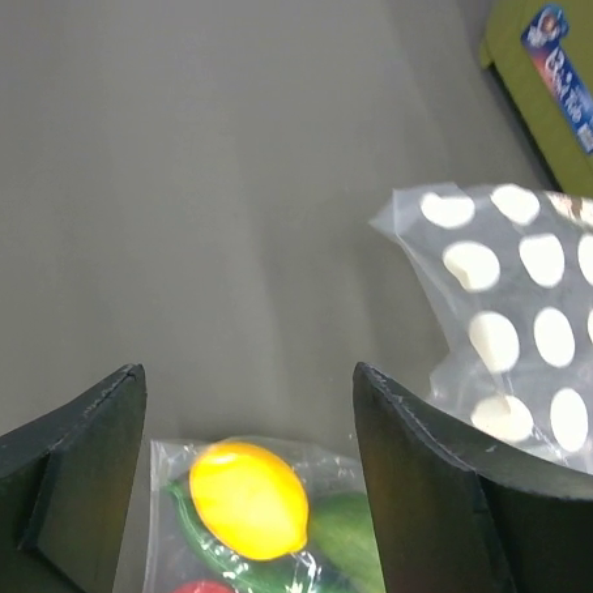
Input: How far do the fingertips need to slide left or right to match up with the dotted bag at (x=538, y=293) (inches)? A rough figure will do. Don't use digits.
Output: right six inches
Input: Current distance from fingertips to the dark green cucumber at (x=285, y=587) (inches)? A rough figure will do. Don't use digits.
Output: ten inches
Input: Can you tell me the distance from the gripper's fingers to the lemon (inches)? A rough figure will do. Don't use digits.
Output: eight inches
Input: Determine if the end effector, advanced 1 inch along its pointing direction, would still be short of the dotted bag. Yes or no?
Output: yes
